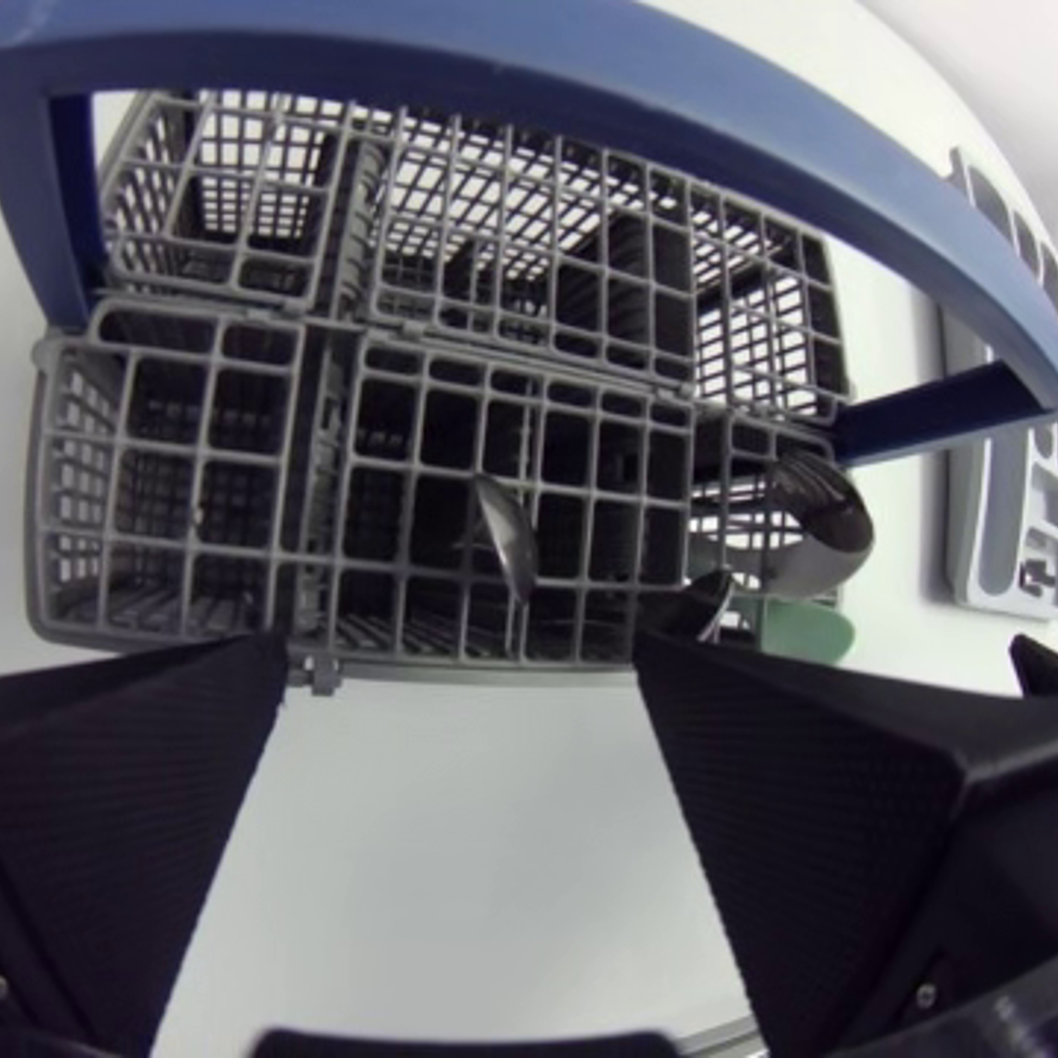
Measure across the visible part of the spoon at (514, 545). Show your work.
True size: about 2.6 cm
Endpoints: (490, 478), (531, 591)
Apparent size = sqrt((531 - 490)^2 + (591 - 478)^2) = 120 px
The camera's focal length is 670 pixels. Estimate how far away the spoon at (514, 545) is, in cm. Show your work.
Distance from the camera = focal length * true size / apparent size = 670 * 2.6 / 120 = 14.5 cm
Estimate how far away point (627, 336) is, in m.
0.17
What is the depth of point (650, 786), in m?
0.29
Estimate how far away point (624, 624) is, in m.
0.16
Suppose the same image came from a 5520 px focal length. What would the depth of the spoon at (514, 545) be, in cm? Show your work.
Distance from the camera = focal length * true size / apparent size = 5520 * 2.6 / 120 = 119.6 cm
